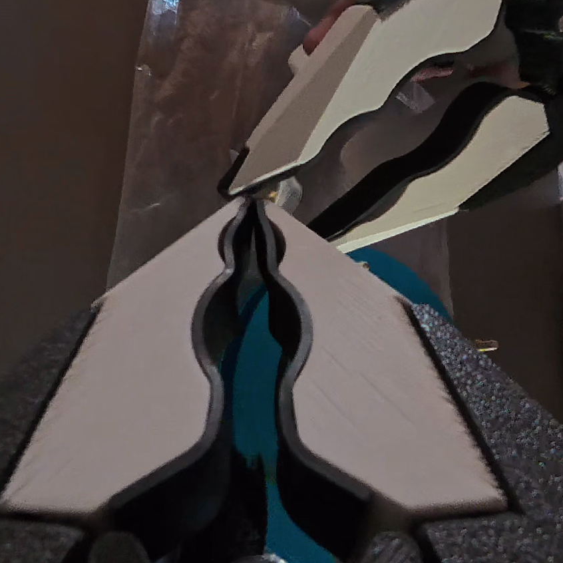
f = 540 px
> Given the spot at pixel <562, 252> and the spot at pixel <484, 494>, return the one farther from the camera.
the spot at pixel <562, 252>
> Depth to the spot at pixel <125, 356>, please. Use cm.
around 8.5 cm
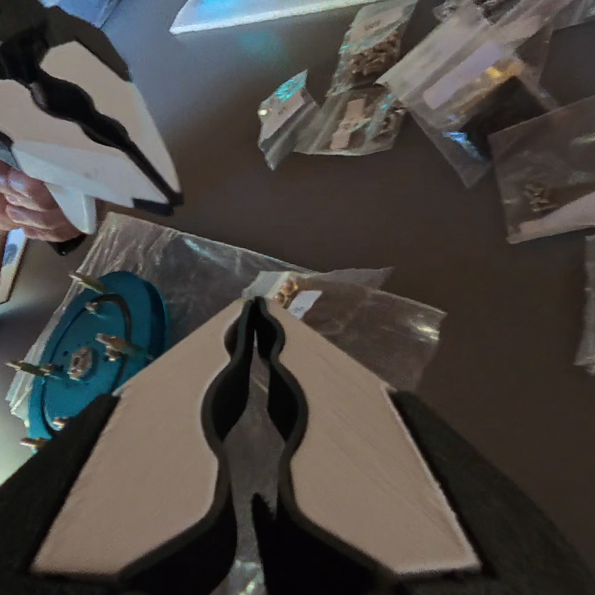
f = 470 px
> Given the spot at pixel <119, 498> and the spot at pixel <262, 209>, return the one farther from the camera.
the spot at pixel <262, 209>
> Depth to the spot at pixel <335, 502>, please. Use cm.
around 7.0 cm
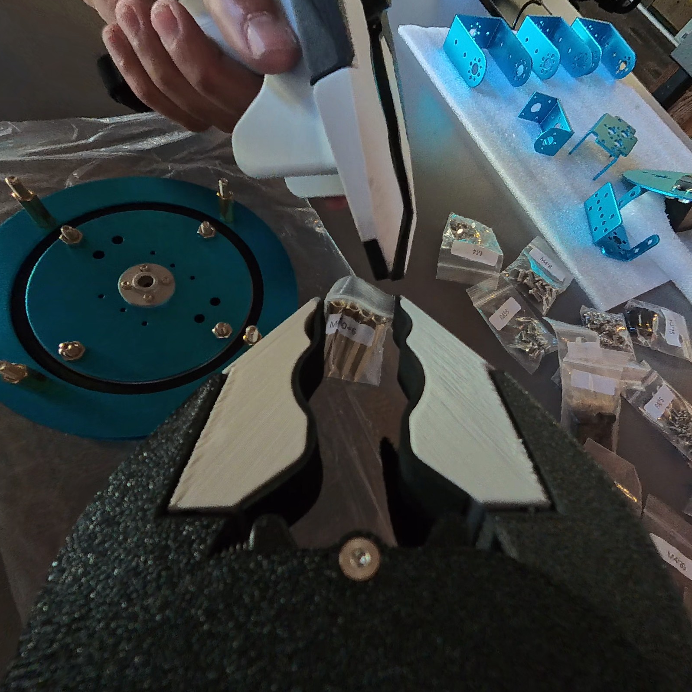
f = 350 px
> Given the spot at pixel <651, 386> and the spot at pixel <411, 91>, return the one farther from the camera.
the spot at pixel <411, 91>
> Depth to the spot at pixel <556, 247>, please. Use cm.
around 25.0 cm
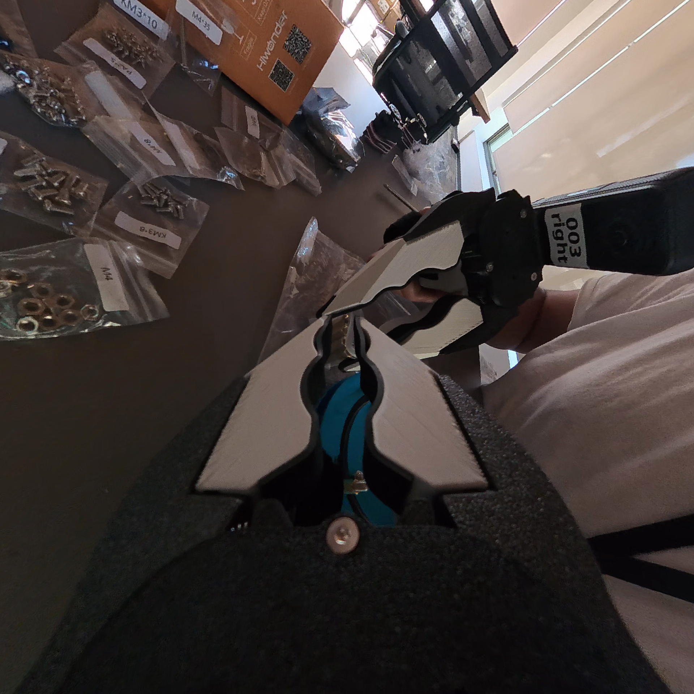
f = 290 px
> Given the spot at pixel <17, 69> and the spot at pixel <495, 135>, return the one farther from the camera.
the spot at pixel <495, 135>
> Depth to the spot at pixel <125, 79>, please. Use cm.
around 17.9 cm
